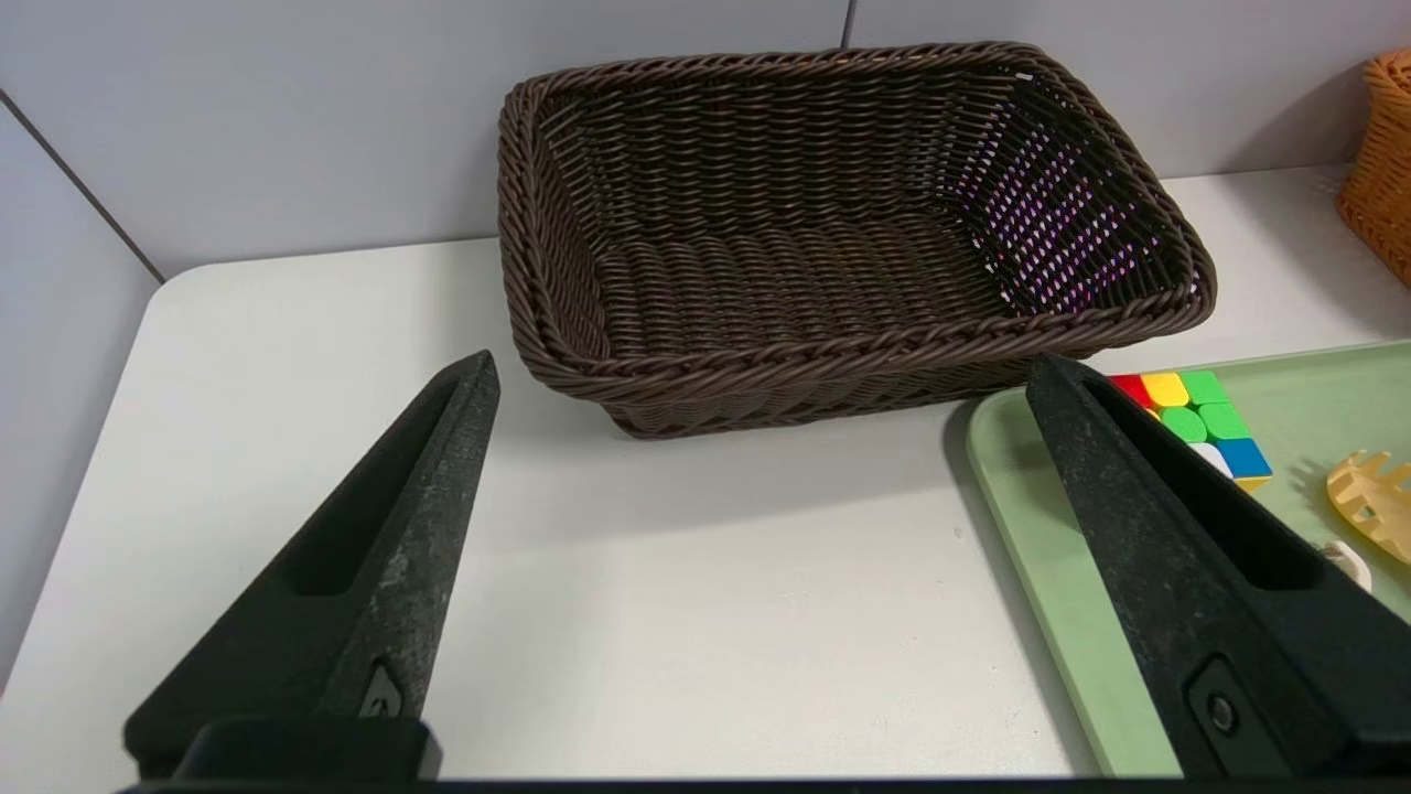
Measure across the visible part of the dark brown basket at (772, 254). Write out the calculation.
Physical size ≈ 30.0 cm
Edges: (503, 265), (1168, 193)
Size in the image = √((1168 - 503)² + (265 - 193)²) = 669 px
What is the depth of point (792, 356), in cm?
27.0
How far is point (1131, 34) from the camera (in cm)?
39.9
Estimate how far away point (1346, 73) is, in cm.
44.4
